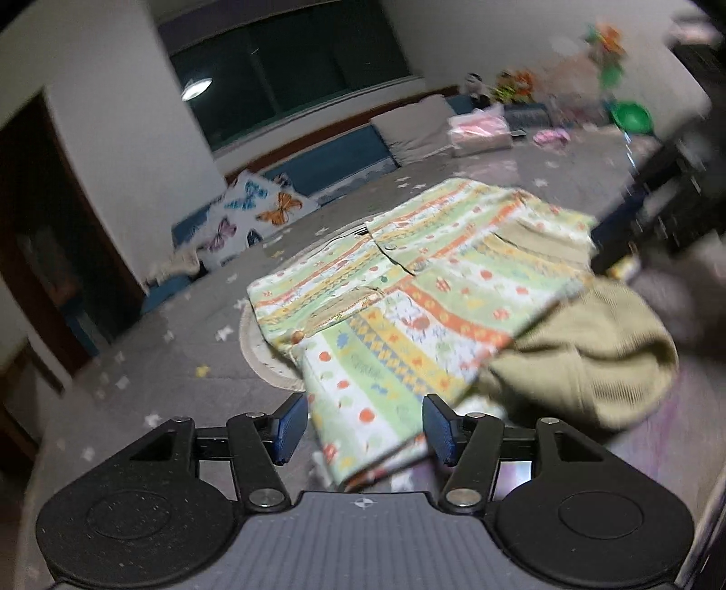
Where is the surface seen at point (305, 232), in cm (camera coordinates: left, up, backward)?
(9.9, 14.1, -53.8)

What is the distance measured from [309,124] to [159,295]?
1.82 metres

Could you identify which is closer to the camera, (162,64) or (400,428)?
(400,428)

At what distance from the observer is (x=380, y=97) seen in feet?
7.91

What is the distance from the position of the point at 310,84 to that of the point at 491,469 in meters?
3.00

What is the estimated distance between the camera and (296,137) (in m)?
2.25

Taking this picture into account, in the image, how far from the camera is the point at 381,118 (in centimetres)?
181.8

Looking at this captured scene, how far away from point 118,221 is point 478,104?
8.338 feet

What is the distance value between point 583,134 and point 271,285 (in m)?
0.66

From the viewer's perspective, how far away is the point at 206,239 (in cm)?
145.6

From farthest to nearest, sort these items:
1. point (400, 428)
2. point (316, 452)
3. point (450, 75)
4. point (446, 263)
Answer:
1. point (450, 75)
2. point (446, 263)
3. point (316, 452)
4. point (400, 428)

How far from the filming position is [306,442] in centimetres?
19.5

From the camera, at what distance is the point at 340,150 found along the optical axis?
6.057ft

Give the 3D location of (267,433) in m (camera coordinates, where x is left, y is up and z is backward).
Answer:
(0.031, -0.036, -0.099)

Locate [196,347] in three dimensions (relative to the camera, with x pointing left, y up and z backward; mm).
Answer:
(198, -34, -360)

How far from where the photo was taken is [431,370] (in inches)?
7.48

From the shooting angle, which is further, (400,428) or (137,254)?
(137,254)

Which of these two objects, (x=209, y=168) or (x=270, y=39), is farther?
(x=270, y=39)

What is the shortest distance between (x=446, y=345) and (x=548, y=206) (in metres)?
0.21

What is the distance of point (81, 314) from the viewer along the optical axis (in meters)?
2.32

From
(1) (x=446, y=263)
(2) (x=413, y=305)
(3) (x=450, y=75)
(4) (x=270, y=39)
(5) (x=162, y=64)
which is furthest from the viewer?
(3) (x=450, y=75)

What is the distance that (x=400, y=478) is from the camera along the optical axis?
155mm

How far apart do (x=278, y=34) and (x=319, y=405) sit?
3026 mm
